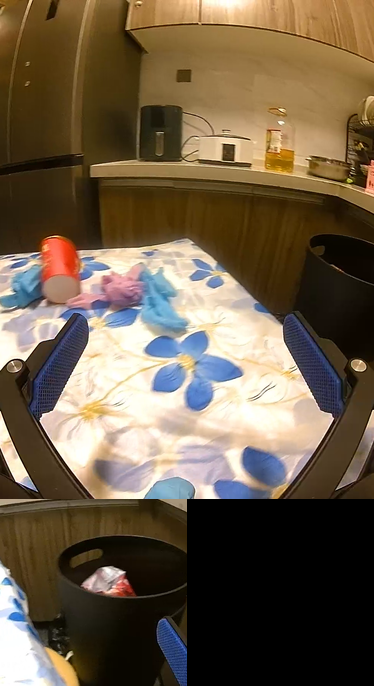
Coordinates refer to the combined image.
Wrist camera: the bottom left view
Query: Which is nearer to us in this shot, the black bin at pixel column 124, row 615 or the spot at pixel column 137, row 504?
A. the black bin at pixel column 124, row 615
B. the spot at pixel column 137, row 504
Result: A
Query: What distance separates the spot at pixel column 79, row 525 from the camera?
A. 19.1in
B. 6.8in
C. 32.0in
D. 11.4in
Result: C
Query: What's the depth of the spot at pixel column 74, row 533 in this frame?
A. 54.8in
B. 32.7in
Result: B
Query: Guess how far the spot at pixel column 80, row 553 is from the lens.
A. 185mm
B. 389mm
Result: B
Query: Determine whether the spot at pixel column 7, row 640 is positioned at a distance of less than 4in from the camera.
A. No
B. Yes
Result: A
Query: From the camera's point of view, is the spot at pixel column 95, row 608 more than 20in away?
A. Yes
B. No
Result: B
